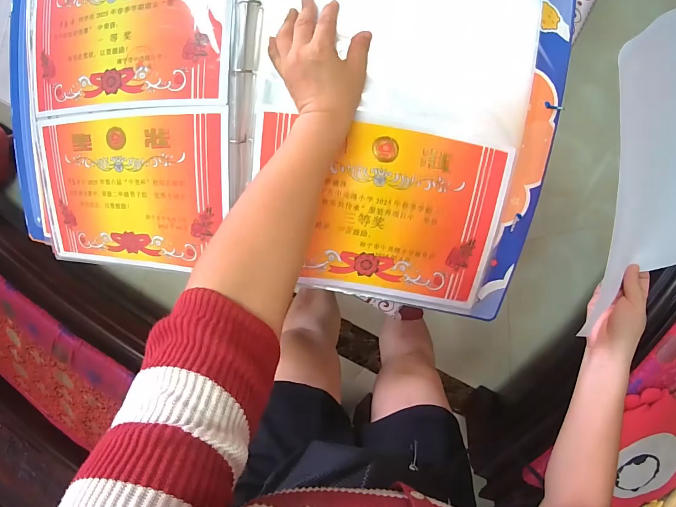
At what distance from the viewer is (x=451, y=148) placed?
1.292 ft

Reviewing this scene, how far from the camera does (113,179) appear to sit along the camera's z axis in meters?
0.414

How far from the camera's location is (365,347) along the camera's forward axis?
1190 millimetres

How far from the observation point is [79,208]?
0.438 metres

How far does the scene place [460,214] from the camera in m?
0.426

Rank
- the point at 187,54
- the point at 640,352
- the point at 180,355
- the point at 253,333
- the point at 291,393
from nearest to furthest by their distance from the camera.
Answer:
the point at 180,355, the point at 253,333, the point at 187,54, the point at 291,393, the point at 640,352

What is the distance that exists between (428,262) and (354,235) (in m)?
0.098

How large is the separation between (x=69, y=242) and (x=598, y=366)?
0.709 meters

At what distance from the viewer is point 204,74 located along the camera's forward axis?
357 mm

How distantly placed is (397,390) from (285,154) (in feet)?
1.440

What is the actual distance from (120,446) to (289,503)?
0.119 metres

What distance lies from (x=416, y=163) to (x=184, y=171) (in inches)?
10.39

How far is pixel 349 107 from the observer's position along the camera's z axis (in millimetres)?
352

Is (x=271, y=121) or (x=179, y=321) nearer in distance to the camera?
(x=179, y=321)

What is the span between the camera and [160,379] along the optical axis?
21.4 cm

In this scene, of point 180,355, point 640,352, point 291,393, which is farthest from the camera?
point 640,352

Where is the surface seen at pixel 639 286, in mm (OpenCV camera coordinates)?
(329, 28, 314)

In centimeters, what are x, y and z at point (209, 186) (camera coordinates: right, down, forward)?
(-14.6, -7.8, 41.3)

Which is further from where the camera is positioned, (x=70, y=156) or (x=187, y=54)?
(x=70, y=156)

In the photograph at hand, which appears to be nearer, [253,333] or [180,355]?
[180,355]

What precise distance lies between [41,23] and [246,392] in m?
0.524

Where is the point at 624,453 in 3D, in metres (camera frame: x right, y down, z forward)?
(0.600, 0.392, 0.529)

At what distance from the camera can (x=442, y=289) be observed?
463 millimetres
